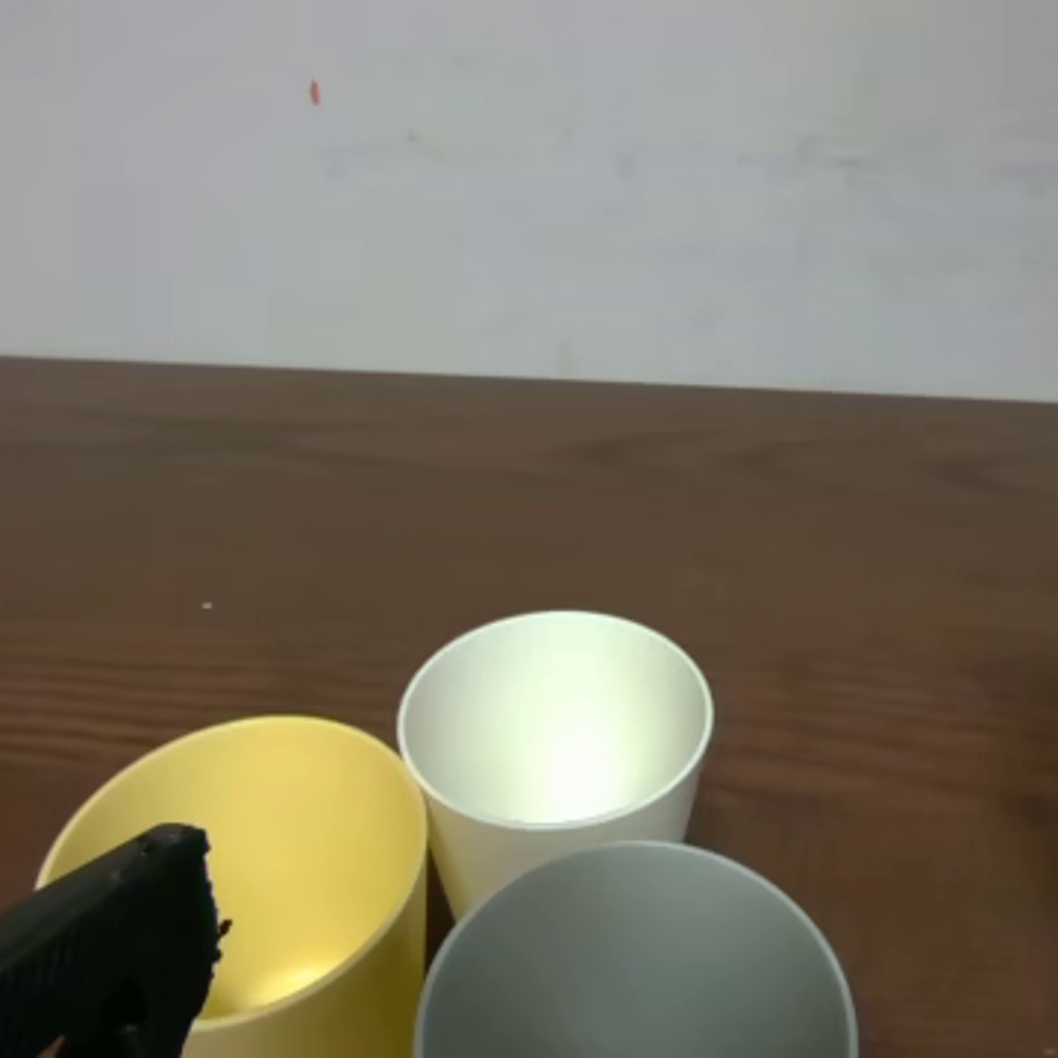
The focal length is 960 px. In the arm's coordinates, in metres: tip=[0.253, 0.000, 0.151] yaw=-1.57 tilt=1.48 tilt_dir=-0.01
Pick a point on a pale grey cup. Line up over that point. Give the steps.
Pale grey cup: at (639, 953)
Going straight down, the gripper lands: below the picture
Error right in the picture ≈ 0.006 m
Error up in the picture ≈ 0.065 m
Picture right, in the arm's axes = (cos(yaw), sin(yaw)) = (cos(-1.57), sin(-1.57)) = (0.001, -1.000)
Picture up, in the arm's axes = (-sin(yaw), cos(yaw)) = (1.000, 0.001)
Move = error right × picture right + error up × picture up = 0.006 × (0.001, -1.000) + 0.065 × (1.000, 0.001) = (0.065, -0.006) m
Target = tip + move = (0.253, 0.000) + (0.065, -0.006) = (0.318, -0.006) m
Distance to move = √(0.065² + (-0.006)²) = 0.065 m
Lined up to begin with (within 0.02 m)? 0.065 ≥ 0.02, so no
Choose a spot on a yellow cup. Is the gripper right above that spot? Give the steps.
Yellow cup: at (301, 794)
Going straight down, the gripper lands: below the picture
Error right in the picture ≈ -0.077 m
Error up in the picture ≈ 0.099 m
Picture right, in the arm's axes = (cos(yaw), sin(yaw)) = (cos(-1.57), sin(-1.57)) = (0.001, -1.000)
Picture up, in the arm's axes = (-sin(yaw), cos(yaw)) = (1.000, 0.001)
Move = error right × picture right + error up × picture up = -0.077 × (0.001, -1.000) + 0.099 × (1.000, 0.001) = (0.099, 0.077) m
Target = tip + move = (0.253, 0.000) + (0.099, 0.077) = (0.352, 0.077) m
Distance to move = √(0.099² + 0.077²) = 0.125 m
Lined up (within 0.02 m)? 0.125 ≥ 0.02, so no
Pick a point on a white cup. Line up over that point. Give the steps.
White cup: at (556, 721)
Going straight down, the gripper lands: below the picture
Error right in the picture ≈ -0.019 m
Error up in the picture ≈ 0.141 m
Picture right, in the arm's axes = (cos(yaw), sin(yaw)) = (cos(-1.57), sin(-1.57)) = (0.001, -1.000)
Picture up, in the arm's axes = (-sin(yaw), cos(yaw)) = (1.000, 0.001)
Move = error right × picture right + error up × picture up = -0.019 × (0.001, -1.000) + 0.141 × (1.000, 0.001) = (0.141, 0.019) m
Target = tip + move = (0.253, 0.000) + (0.141, 0.019) = (0.394, 0.019) m
Distance to move = √(0.141² + 0.019²) = 0.142 m
Lined up to begin with (within 0.02 m)? 0.142 ≥ 0.02, so no
